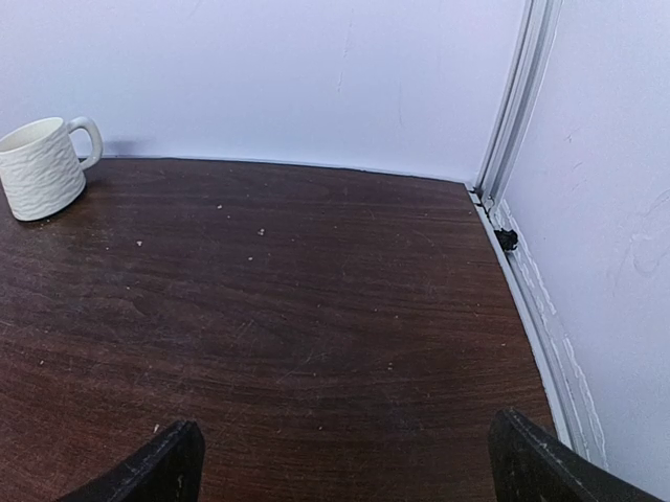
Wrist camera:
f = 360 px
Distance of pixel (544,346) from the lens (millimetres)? Roughly 252 millimetres
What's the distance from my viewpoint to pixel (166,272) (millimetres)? Roughly 260 millimetres
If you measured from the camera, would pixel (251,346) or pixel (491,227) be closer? Pixel (251,346)
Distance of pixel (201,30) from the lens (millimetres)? Roughly 334 millimetres
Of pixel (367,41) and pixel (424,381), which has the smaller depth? Pixel (424,381)
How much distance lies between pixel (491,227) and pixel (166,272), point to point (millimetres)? Roughly 315 millimetres
